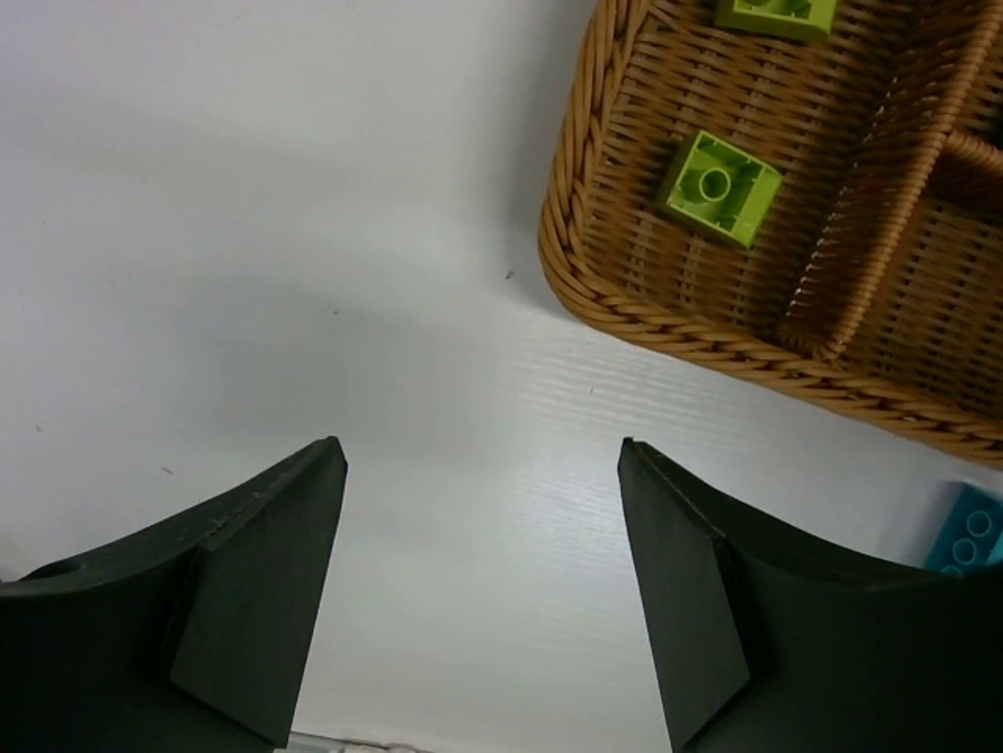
Query: Looking at the picture, what's the actual width of the green brick located at column 715, row 187?
Options: 4.5 centimeters | 2.4 centimeters
Result: 4.5 centimeters
Query: What is the depth value of the green brick located at column 715, row 187?
Options: 25.2 centimeters | 49.2 centimeters
Result: 25.2 centimeters
